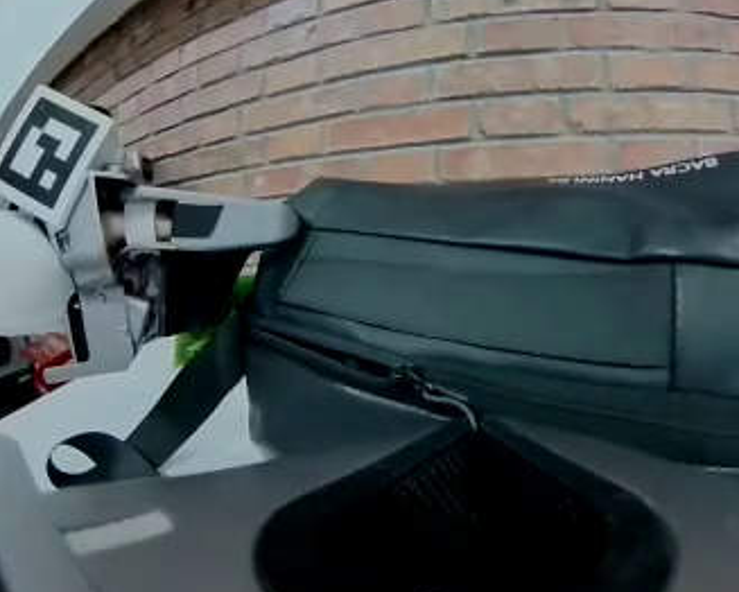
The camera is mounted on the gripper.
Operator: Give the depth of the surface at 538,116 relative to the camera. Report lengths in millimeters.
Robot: 366mm
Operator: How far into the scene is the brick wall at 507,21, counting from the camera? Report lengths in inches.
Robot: 13.5in
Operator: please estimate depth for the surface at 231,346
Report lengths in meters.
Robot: 0.231m
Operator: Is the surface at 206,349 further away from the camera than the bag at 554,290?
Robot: yes
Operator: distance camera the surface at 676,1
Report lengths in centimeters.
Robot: 22.0cm
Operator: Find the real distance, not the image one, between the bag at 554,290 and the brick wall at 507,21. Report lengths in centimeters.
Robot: 44.6cm
